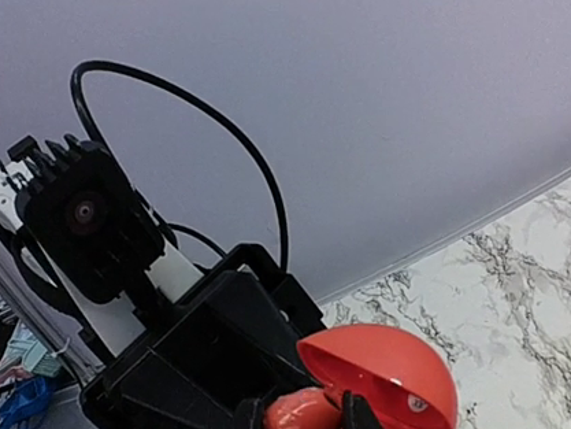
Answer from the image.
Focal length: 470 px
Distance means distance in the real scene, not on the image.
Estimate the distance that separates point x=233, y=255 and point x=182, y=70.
15.6in

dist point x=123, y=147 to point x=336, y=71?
11.1in

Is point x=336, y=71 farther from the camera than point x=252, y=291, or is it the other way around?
point x=336, y=71

